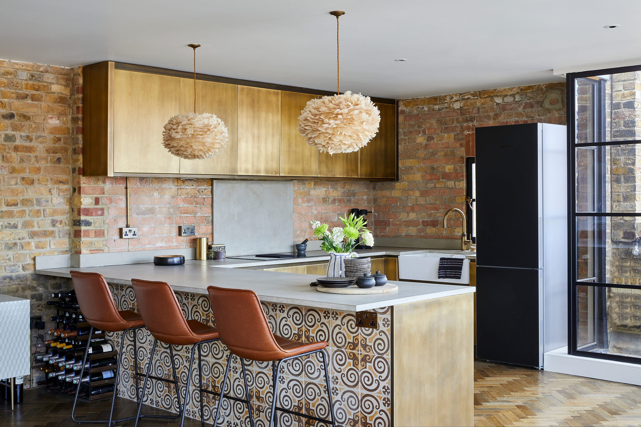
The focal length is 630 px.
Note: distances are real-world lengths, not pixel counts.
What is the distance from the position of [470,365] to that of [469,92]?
12.5ft

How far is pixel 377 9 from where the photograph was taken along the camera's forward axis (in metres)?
3.74

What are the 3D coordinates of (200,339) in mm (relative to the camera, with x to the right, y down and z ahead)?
(-679, 715, 3539)

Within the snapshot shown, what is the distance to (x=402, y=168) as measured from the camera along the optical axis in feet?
24.4

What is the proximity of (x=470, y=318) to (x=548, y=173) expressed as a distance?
85.2 inches

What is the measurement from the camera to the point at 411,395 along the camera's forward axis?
11.1 feet

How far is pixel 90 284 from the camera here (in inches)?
157

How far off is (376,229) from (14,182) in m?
4.20

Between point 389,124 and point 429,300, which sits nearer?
point 429,300

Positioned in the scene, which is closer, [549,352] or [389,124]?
[549,352]

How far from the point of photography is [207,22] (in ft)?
13.1

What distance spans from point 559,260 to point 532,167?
0.87 m

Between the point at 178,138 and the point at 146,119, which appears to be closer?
the point at 178,138

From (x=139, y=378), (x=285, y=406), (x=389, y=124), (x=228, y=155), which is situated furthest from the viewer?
(x=389, y=124)

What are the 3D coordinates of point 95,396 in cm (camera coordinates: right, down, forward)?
(-173, 141, 481)

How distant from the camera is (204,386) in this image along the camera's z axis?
4.34 metres

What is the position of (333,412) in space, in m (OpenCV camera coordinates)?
(0.08, 1.14, 3.57)

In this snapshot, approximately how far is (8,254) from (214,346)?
1.99 meters

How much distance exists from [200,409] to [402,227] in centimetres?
382

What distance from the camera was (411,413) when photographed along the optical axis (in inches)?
133

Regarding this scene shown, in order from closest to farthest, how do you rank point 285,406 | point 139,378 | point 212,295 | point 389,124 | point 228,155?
1. point 212,295
2. point 285,406
3. point 139,378
4. point 228,155
5. point 389,124

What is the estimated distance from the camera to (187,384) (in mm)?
3707

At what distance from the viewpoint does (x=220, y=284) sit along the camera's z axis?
395 centimetres
